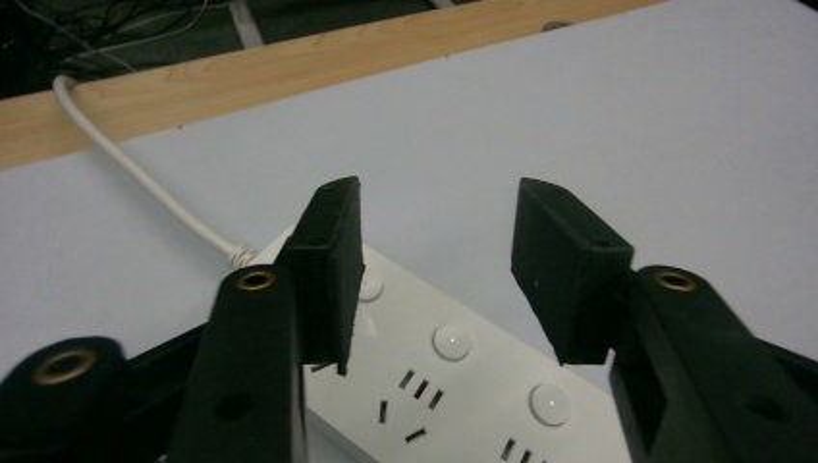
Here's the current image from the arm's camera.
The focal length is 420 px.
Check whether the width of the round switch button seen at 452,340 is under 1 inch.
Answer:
Yes
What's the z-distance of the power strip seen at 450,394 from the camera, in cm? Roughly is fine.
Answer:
The power strip seen at 450,394 sits about 15 centimeters away.
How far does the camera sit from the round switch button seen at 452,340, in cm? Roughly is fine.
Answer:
Close to 17 centimeters.
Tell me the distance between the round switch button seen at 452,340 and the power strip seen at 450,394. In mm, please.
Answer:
Close to 21 millimeters.
